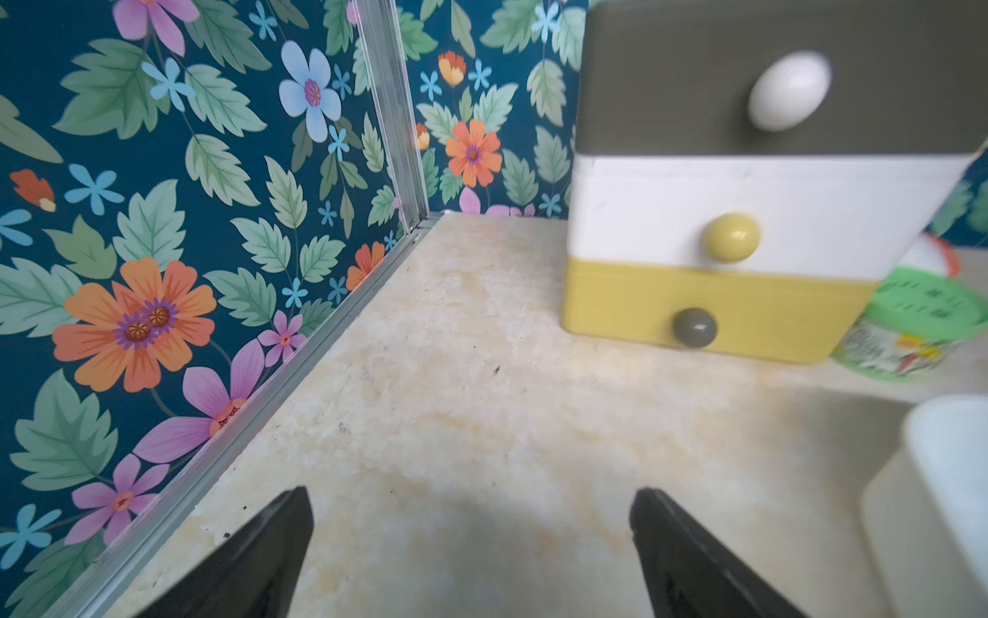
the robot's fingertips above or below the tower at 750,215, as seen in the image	Below.
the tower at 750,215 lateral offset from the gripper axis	6 in right.
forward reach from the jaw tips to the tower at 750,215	6 in.
